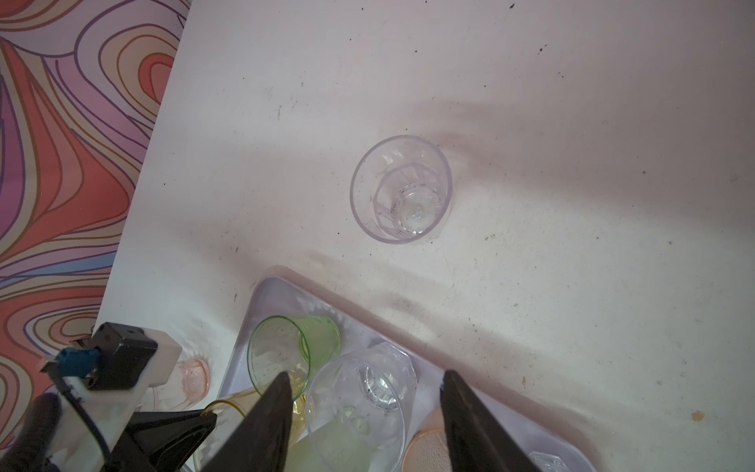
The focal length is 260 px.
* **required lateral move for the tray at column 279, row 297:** Left
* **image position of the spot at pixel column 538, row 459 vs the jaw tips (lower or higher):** Lower
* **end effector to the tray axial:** 21.5 cm
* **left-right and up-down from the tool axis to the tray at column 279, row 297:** Left: 11.6 cm and down: 13.6 cm
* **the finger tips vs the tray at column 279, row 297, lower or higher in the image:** Lower
